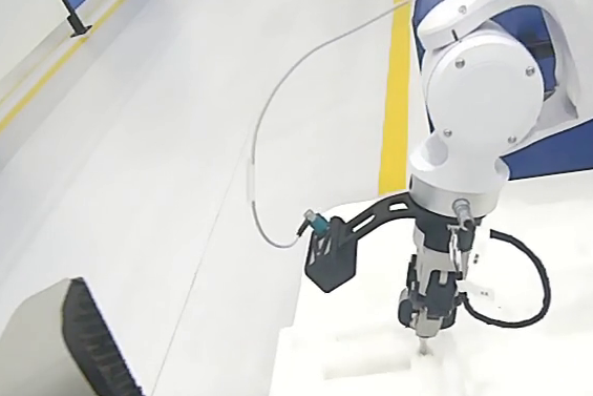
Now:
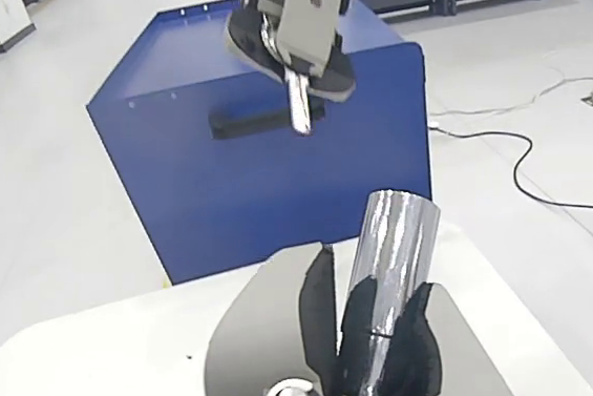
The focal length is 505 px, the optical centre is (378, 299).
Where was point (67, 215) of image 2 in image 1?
[293, 89]
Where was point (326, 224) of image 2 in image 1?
out of view
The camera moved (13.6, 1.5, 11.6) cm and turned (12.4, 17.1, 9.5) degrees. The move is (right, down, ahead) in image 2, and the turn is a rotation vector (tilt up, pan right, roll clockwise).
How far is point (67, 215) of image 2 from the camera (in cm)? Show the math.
Match in image 1: (293, 89)
Lens distortion: too large to triangulate
Depth ≈ 212.8 cm
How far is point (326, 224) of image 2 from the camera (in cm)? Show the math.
Match in image 1: out of view, so can't triangulate
Depth ≈ 71.5 cm
